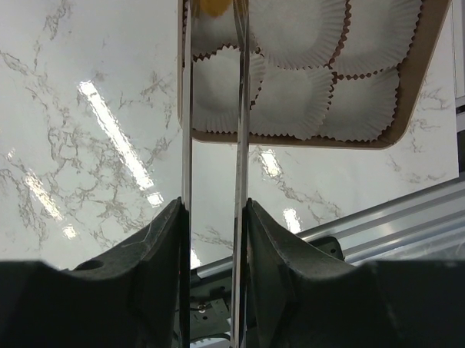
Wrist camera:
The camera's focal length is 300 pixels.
Query: Which of the metal rail near (373, 233) or the white paper cup near (221, 87) would a right-to-left scan of the image pass over first?
Result: the metal rail
Query: To set a block down between the white paper cup near (221, 87) and the metal rail near (373, 233) in the image, which side of the metal rail near (373, 233) should it go on, right or left?
Result: left
Query: To tow the box near (407, 117) toward the nearer side edge of the picture, do you pull it right?
Result: yes
